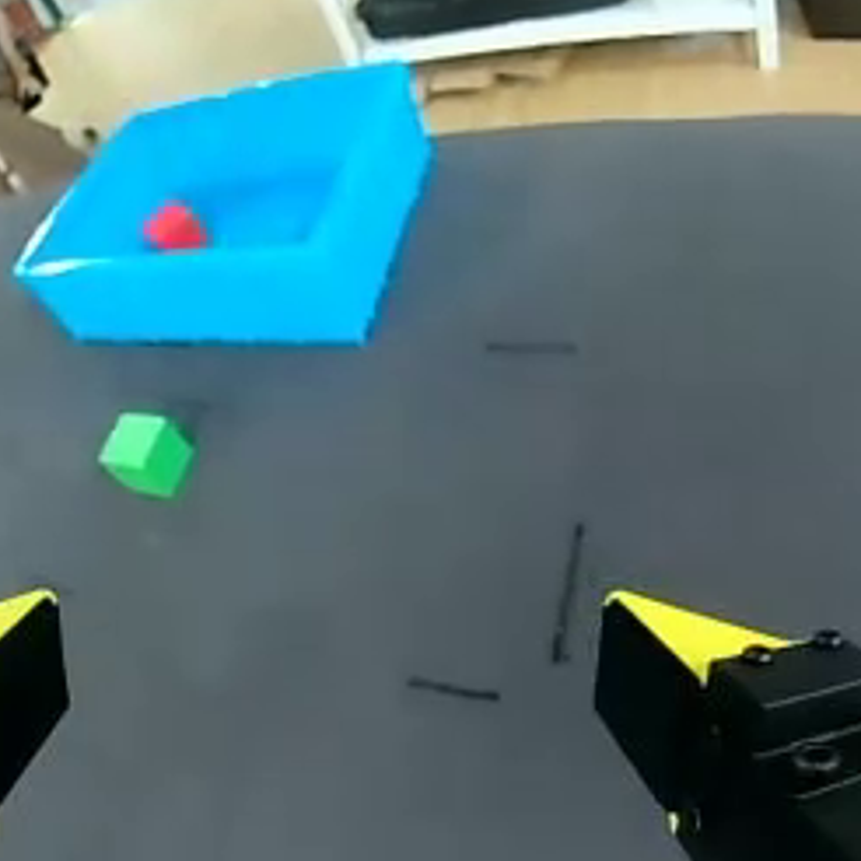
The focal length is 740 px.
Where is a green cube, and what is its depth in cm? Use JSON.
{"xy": [152, 460], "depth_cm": 35.1}
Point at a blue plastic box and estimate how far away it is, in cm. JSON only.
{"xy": [306, 166], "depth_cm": 49.8}
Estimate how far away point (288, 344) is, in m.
0.407
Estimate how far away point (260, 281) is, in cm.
36.3
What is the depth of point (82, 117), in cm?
275.5
